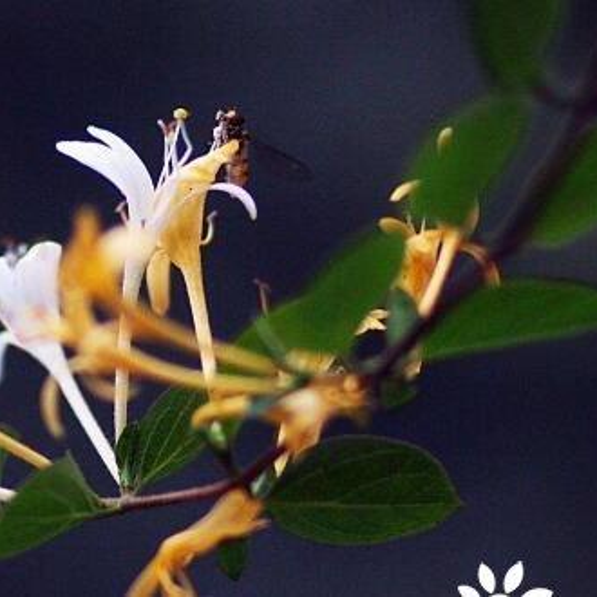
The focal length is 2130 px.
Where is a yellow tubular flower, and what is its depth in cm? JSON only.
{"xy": [190, 241], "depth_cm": 28.0}
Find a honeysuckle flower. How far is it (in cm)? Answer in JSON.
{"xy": [161, 221], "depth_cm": 26.8}
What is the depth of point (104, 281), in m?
0.19
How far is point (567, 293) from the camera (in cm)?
22.4
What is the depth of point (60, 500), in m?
0.24
